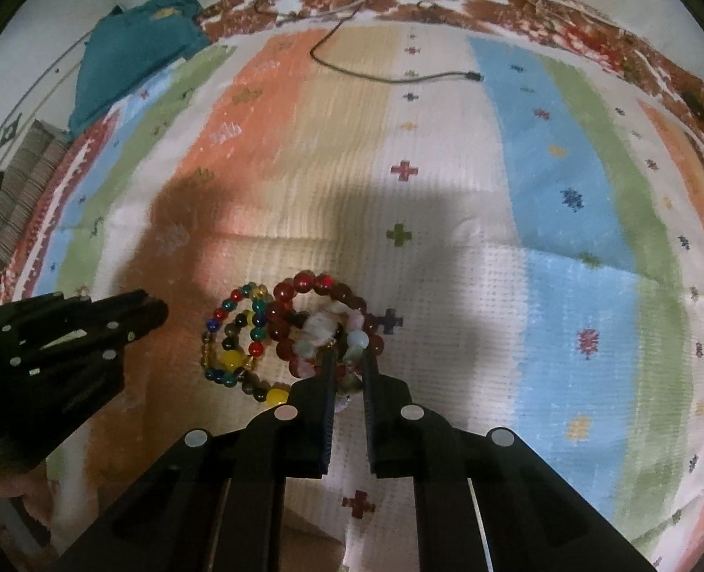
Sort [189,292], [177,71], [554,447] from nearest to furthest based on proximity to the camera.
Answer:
[554,447] → [189,292] → [177,71]

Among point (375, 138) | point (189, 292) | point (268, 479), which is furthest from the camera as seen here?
point (375, 138)

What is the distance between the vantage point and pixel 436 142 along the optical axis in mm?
213

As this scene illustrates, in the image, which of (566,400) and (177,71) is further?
(177,71)

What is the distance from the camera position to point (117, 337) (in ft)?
0.349

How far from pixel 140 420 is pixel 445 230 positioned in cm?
25.9

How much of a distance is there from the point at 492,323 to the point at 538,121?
0.733 feet

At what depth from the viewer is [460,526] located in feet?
0.128

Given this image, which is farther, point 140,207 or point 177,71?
point 177,71

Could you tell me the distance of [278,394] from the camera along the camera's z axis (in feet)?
0.524

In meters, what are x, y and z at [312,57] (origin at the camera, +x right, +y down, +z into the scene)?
(-0.052, -0.297, 0.290)

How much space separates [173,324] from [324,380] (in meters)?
0.152

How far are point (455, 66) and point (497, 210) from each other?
0.224 meters

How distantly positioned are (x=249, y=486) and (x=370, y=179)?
202 millimetres

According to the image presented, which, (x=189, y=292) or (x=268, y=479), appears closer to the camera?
(x=268, y=479)

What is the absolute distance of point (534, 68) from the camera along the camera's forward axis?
25.5 cm

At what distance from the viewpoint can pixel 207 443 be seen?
62 millimetres

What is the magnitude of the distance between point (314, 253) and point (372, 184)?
6.7cm

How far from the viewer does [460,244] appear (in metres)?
0.176

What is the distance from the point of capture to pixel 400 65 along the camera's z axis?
10.45 inches

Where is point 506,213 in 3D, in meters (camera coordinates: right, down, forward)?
(0.110, -0.052, 0.181)

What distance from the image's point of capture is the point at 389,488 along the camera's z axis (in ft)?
0.439

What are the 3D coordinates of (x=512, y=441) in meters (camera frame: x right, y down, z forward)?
(0.044, 0.042, 0.062)
